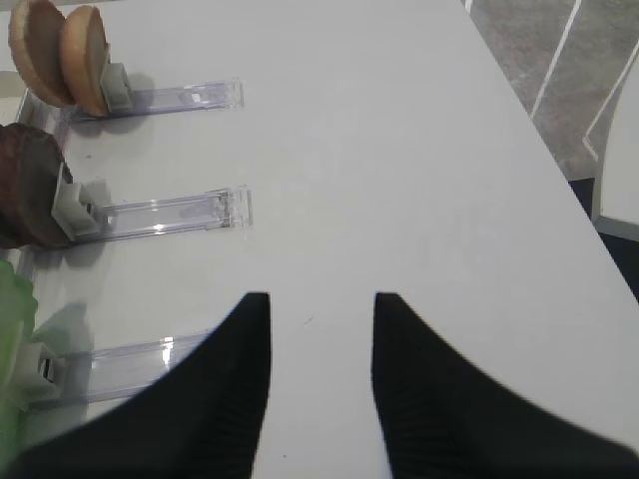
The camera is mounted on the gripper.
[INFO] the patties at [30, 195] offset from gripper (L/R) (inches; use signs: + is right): -7.6
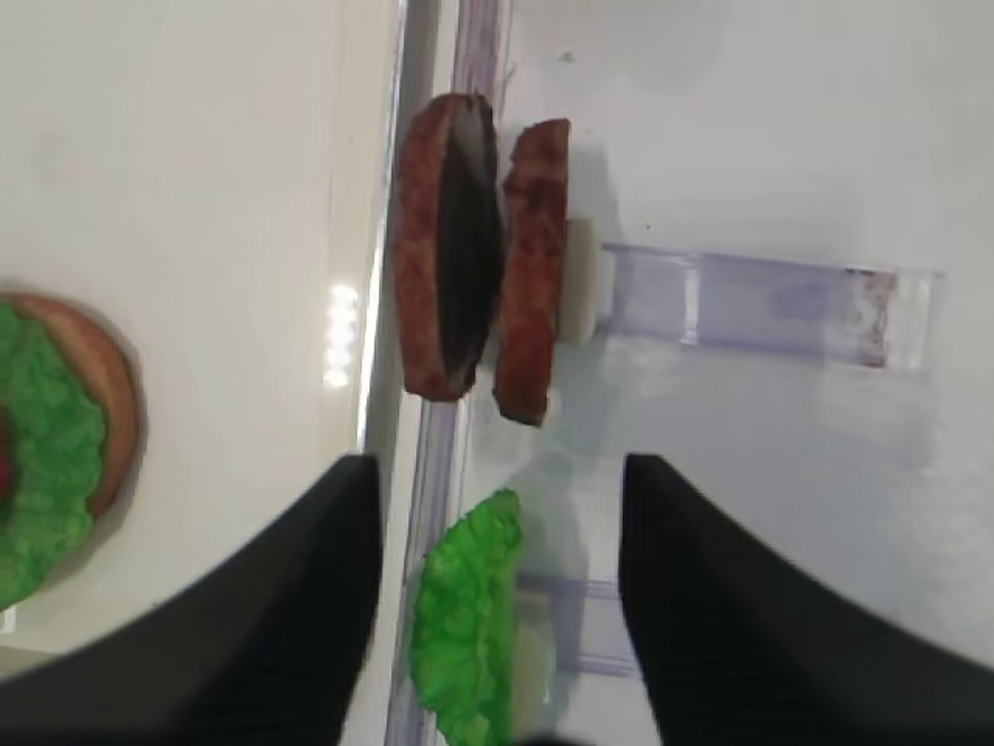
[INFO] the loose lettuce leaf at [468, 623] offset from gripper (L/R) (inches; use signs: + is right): -0.4
